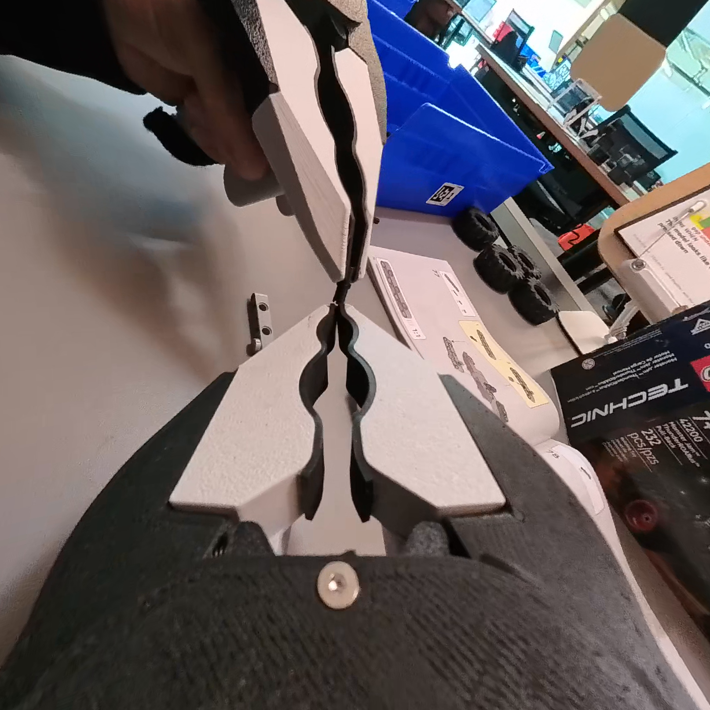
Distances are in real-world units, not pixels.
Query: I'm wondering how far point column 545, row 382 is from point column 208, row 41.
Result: ~37.1cm
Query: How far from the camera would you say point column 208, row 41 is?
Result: ~12.7cm
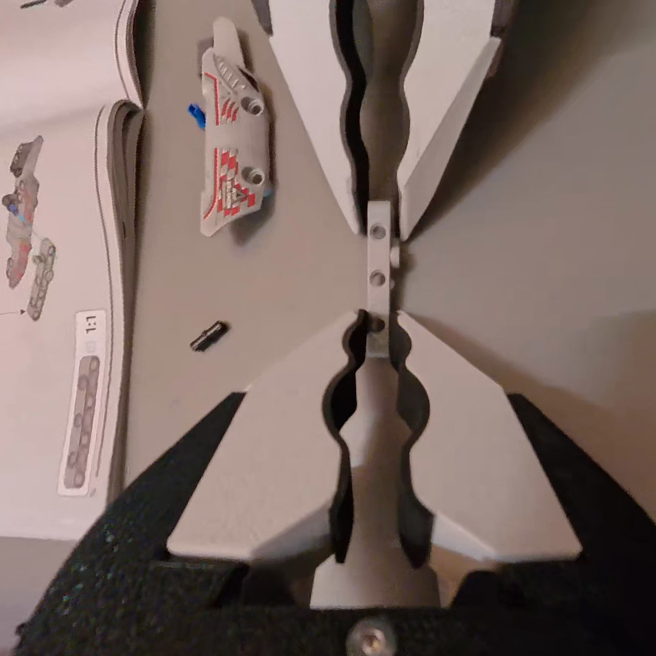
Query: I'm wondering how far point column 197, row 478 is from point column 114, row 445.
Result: ~12.3cm
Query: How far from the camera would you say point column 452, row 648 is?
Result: ~4.5cm
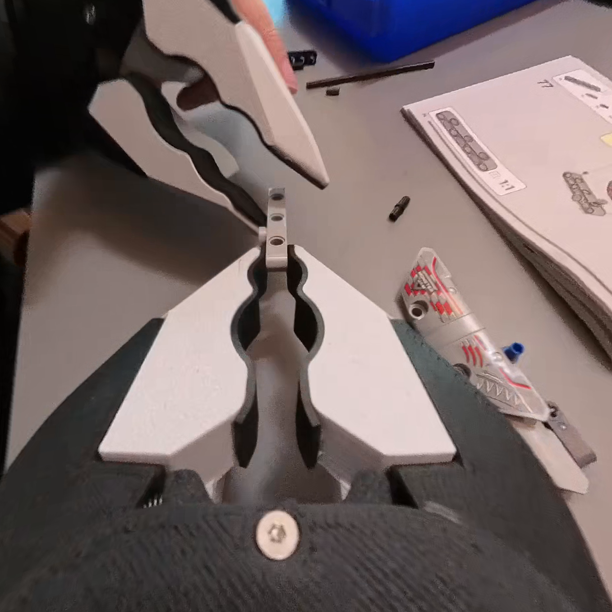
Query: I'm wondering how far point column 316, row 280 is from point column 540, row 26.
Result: ~31.9cm
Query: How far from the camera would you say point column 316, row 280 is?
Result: ~11.0cm
